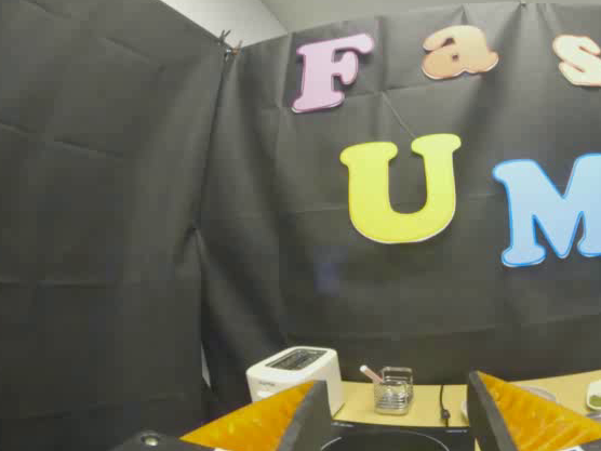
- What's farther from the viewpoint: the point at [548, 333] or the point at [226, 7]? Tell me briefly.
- The farther one is the point at [226, 7].
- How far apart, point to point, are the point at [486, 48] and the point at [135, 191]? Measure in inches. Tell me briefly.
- I get 48.6 inches.
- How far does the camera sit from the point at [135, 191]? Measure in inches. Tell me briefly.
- I'd say 39.5 inches.
